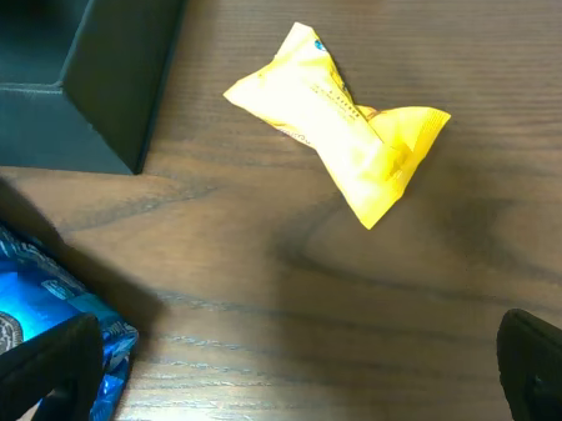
**If a crop mistakenly cut the yellow wrapper out of the photo, which half was kept, left or right?**
left

**From the camera's own point of view, is the yellow wrapper toward its left or right?**
right

